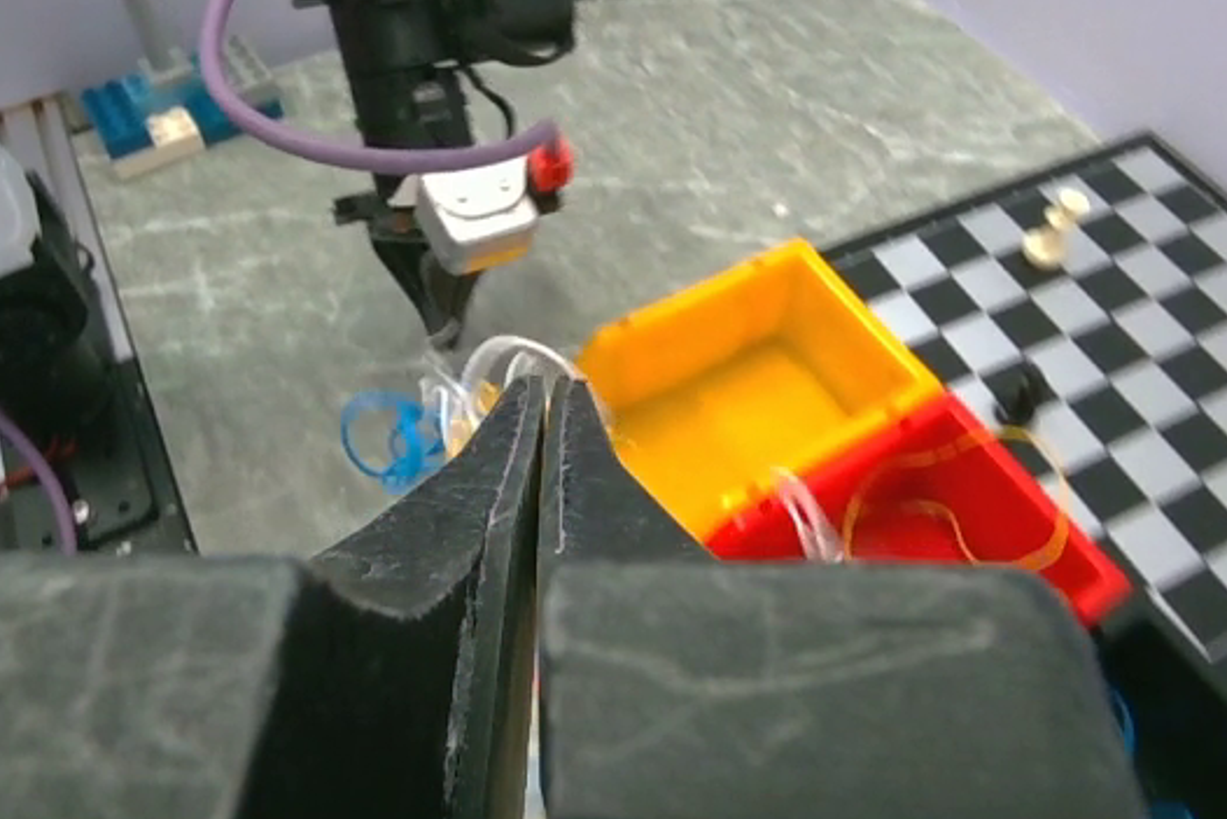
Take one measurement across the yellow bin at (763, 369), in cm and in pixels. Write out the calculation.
True size: about 11.9 cm
Opposite edges: (696, 284), (809, 467)
Size in pixels = sqrt((809 - 696)^2 + (467 - 284)^2) = 215 px
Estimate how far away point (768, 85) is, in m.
0.744
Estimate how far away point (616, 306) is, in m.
0.602
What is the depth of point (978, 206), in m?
0.635
